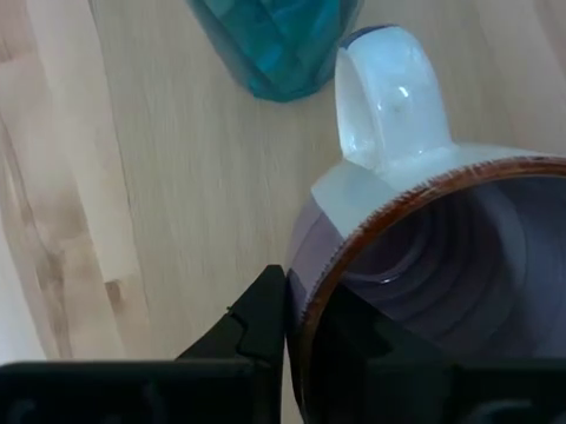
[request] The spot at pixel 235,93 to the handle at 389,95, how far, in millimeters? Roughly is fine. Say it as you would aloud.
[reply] One hundred seventy-seven millimetres
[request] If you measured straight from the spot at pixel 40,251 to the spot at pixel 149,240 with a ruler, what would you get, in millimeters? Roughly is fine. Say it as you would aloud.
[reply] Seventy-seven millimetres
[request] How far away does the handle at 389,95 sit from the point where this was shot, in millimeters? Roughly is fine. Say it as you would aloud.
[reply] Ninety-two millimetres
